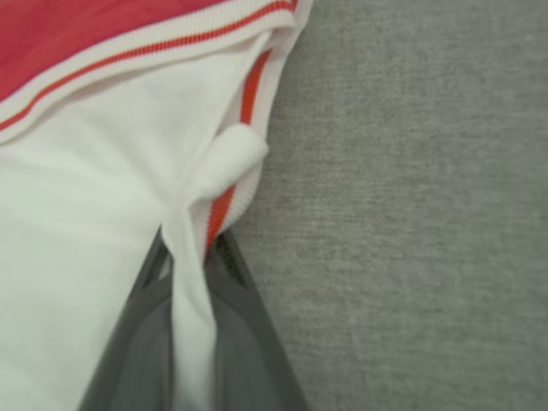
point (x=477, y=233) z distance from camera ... 100 millimetres
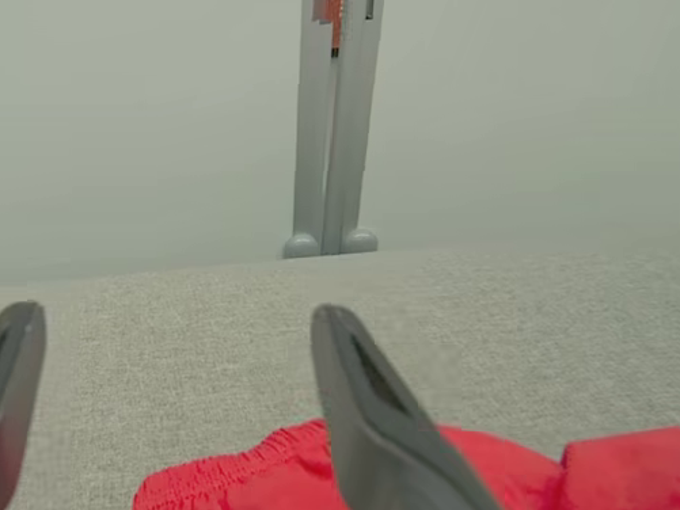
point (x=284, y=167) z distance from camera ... 722 millimetres
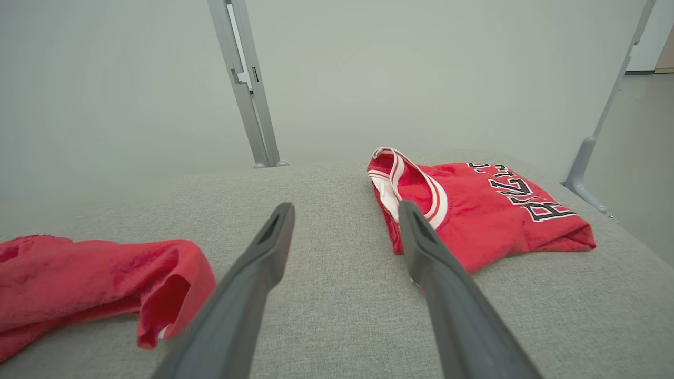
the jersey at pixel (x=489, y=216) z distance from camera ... 270 millimetres
